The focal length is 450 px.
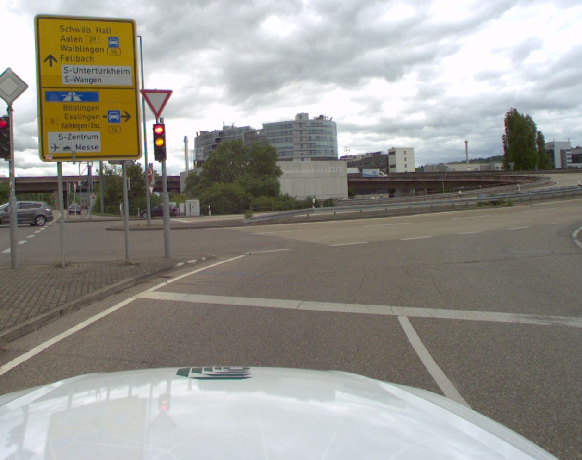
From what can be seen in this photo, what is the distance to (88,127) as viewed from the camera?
9.35 m

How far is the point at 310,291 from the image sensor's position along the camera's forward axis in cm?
737

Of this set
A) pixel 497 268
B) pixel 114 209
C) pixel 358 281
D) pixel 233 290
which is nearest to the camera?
pixel 233 290

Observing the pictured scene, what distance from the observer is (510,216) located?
2626 cm

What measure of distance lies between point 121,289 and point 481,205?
3256cm

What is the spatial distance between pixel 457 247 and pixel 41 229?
68.2 feet

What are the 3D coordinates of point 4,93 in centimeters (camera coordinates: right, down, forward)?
(-627, -294, 865)

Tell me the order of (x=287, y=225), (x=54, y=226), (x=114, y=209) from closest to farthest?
(x=287, y=225), (x=54, y=226), (x=114, y=209)

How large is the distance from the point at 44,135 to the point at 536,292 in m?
9.57

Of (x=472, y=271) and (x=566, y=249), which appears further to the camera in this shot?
(x=566, y=249)

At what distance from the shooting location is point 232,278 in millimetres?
8343

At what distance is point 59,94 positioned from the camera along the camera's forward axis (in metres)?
9.02

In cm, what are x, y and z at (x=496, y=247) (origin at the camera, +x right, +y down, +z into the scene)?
(542, 42, 1371)

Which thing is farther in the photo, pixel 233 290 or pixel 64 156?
pixel 64 156

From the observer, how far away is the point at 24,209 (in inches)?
1043

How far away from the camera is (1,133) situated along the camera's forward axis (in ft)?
27.6

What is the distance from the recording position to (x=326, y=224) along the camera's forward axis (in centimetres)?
2446

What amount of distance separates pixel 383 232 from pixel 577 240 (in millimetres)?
6067

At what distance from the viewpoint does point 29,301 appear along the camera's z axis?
5728mm

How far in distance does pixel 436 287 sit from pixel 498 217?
1960cm

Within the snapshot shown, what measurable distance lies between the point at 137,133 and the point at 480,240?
1114cm

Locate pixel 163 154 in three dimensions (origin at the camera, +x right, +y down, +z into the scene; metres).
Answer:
(-3.18, -1.82, 10.52)

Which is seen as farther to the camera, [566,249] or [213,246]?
[213,246]
